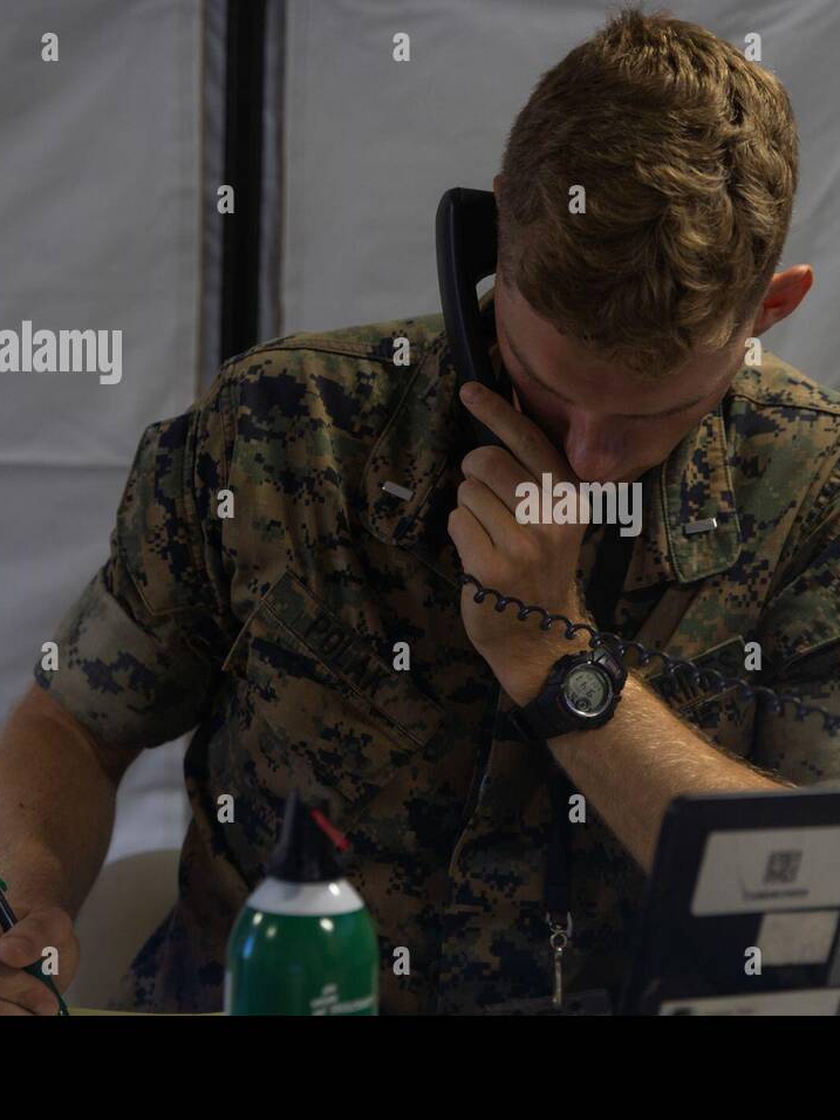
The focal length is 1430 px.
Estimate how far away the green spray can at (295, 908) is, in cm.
71.4
